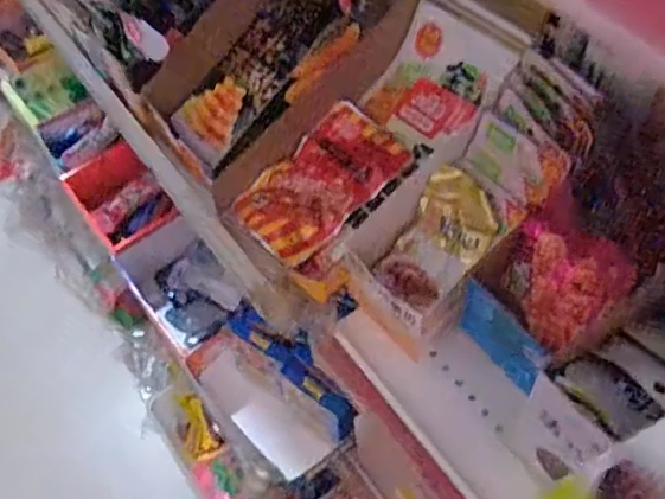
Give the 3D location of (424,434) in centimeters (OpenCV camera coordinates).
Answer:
(6.8, 13.6, 52.1)

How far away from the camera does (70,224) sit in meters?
1.346

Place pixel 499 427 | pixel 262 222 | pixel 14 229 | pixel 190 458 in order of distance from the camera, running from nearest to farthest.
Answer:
pixel 499 427 → pixel 262 222 → pixel 190 458 → pixel 14 229

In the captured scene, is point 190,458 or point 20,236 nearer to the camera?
point 190,458

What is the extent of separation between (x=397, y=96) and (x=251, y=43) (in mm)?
142

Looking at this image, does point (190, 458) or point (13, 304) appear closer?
point (190, 458)

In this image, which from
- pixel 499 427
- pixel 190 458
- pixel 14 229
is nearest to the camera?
pixel 499 427

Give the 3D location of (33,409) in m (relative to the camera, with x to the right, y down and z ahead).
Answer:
(-0.731, 0.391, 1.724)

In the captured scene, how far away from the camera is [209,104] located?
0.642m

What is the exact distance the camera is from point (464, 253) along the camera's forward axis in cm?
53.9

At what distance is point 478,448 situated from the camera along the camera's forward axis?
1.670ft

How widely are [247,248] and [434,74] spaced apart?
8.41 inches

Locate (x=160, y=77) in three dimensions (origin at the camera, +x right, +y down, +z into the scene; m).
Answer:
(-0.152, -0.152, 0.623)

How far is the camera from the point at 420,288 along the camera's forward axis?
555mm

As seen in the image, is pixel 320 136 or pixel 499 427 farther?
pixel 320 136

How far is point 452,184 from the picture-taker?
537 millimetres

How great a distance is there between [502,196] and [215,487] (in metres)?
0.714

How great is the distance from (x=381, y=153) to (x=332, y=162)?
0.042 m

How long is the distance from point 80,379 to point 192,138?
1251mm

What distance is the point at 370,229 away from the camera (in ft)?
1.822

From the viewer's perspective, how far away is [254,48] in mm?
632

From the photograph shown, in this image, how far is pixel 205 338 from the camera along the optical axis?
85.8 cm

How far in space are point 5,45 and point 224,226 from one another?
731 mm
